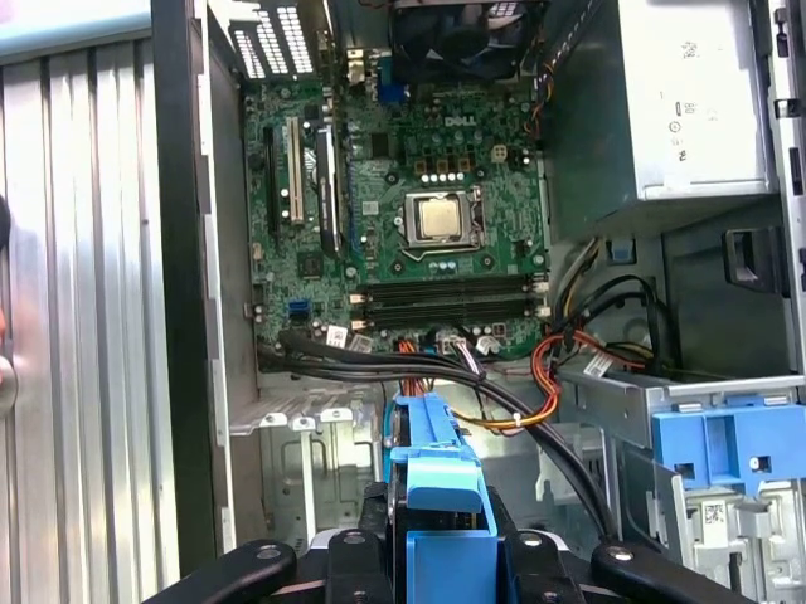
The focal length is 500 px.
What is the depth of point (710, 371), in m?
0.38
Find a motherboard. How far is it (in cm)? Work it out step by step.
Location: (396, 214)
Edges: (249, 215), (543, 222)
Size in the image = √((543 − 249)² + (222 − 215)²) = 294 px
Physical size ≈ 24.5 cm
Depth = focal length × physical size ÷ size in the image = 500 × 24.5 ÷ 294 = 41.7 cm
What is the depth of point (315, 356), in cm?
34.6
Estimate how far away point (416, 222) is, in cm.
41.2
